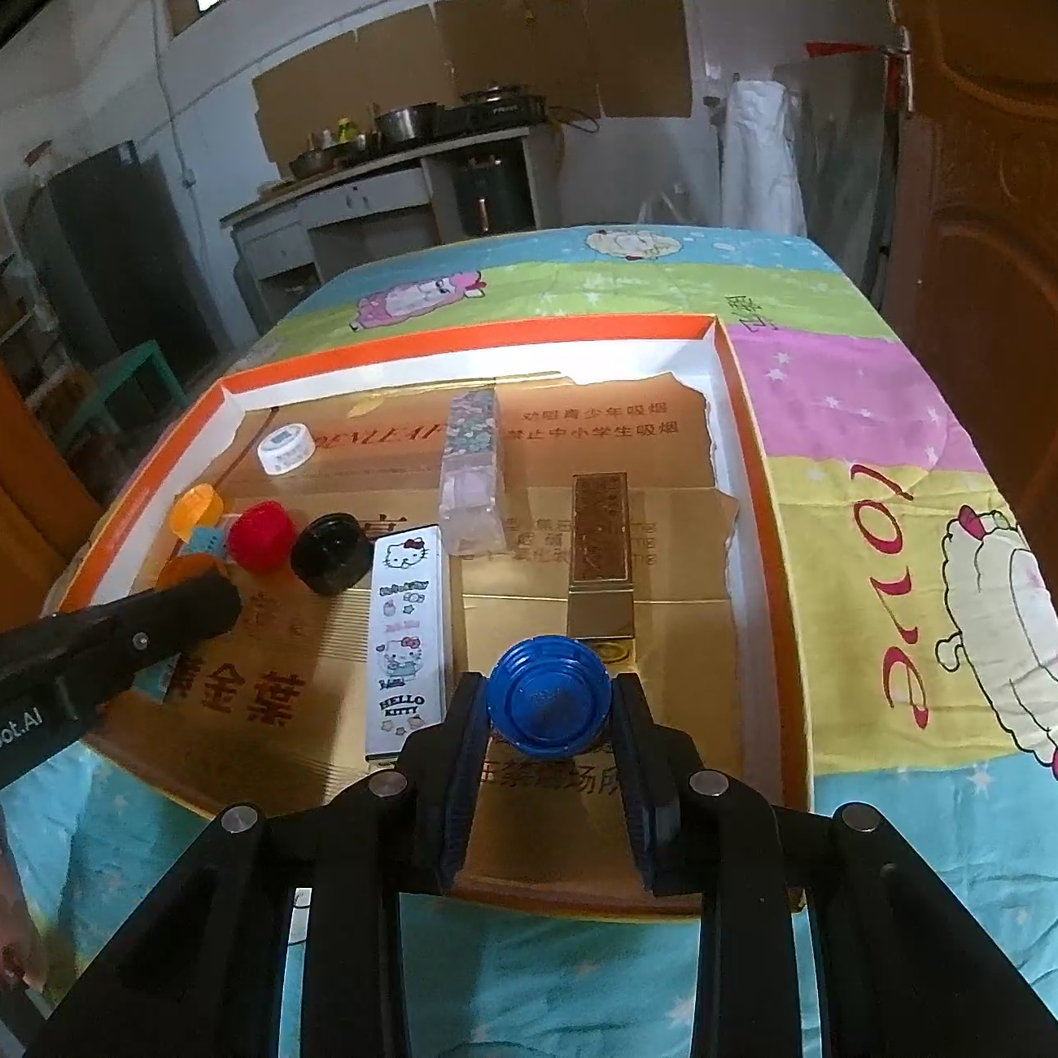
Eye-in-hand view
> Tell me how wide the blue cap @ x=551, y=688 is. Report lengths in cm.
Somewhere near 3.0 cm.
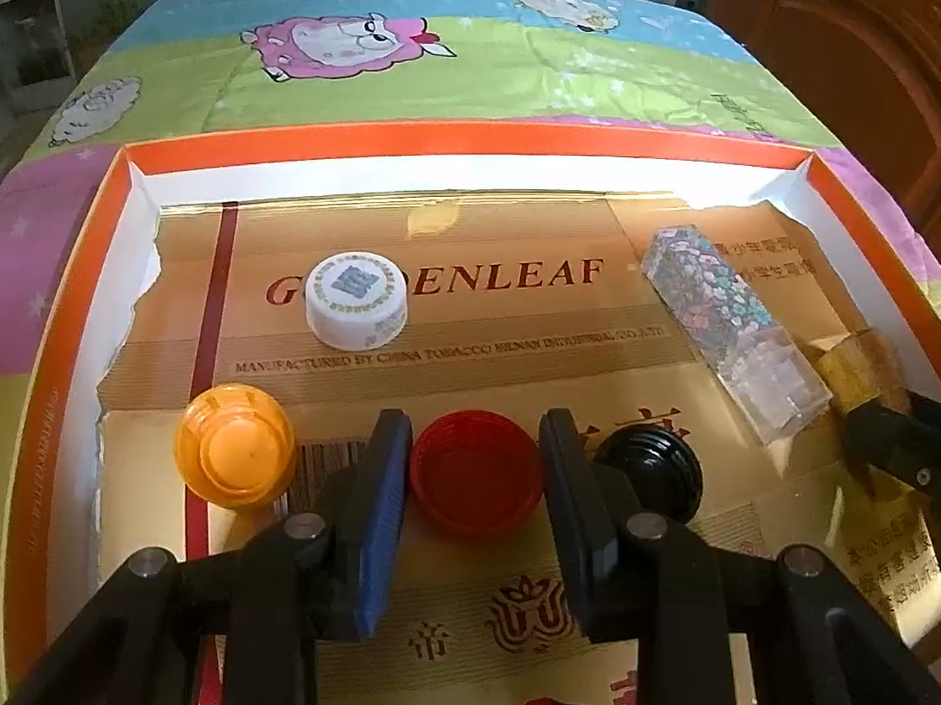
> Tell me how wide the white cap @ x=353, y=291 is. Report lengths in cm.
Somewhere near 2.9 cm.
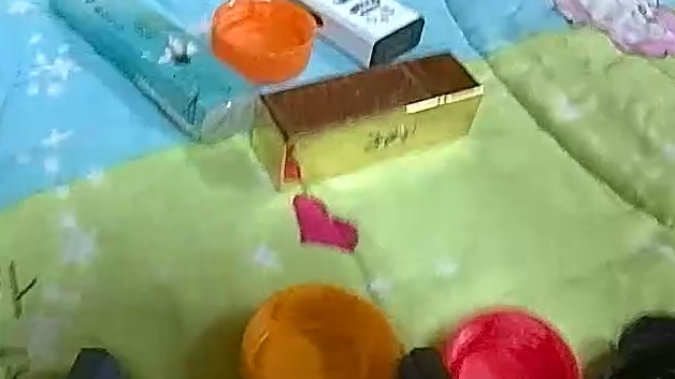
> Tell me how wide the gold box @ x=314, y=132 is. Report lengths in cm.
Somewhere near 2.3 cm.
